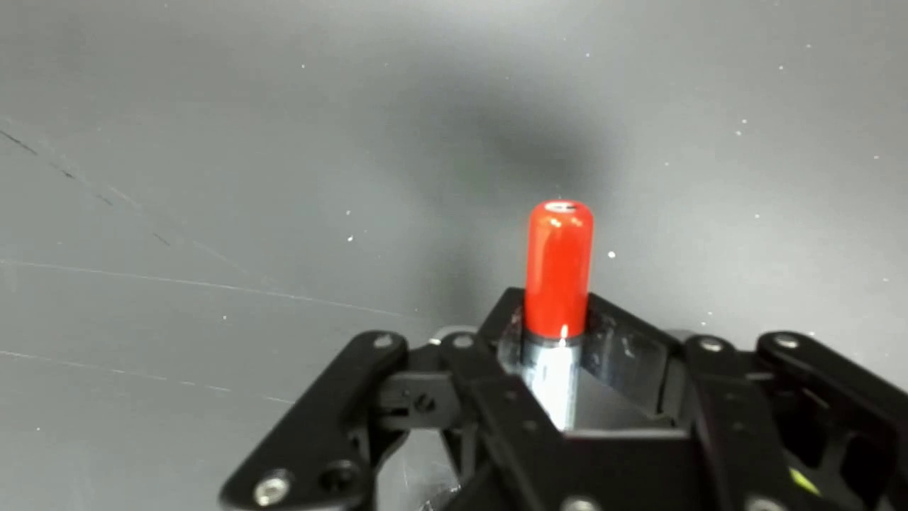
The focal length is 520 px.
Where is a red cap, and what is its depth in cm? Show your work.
Pixel: (559, 217)
Edges: (554, 338), (563, 200)
Size in the image = sqrt((563 - 554)^2 + (338 - 200)^2) = 138 px
Real size: about 3.9 cm
Depth = focal length * real size / size in the image = 520 * 3.9 / 138 = 14.7 cm
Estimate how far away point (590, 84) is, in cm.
21.2
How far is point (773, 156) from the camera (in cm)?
21.5
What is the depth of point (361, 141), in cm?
23.2
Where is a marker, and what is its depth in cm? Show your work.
Pixel: (556, 293)
Edges: (524, 312), (585, 316)
Size in the image = sqrt((585 - 524)^2 + (316 - 312)^2) = 61 px
Real size: about 1.7 cm
Depth = focal length * real size / size in the image = 520 * 1.7 / 61 = 14.5 cm
